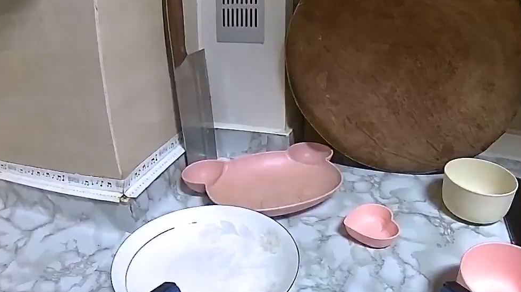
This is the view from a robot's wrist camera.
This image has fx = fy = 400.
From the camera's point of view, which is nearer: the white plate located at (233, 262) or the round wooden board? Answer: the white plate
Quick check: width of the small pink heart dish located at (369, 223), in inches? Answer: approx. 2.6 in
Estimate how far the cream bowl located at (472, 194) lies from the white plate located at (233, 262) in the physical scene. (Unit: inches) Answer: approx. 12.4 in
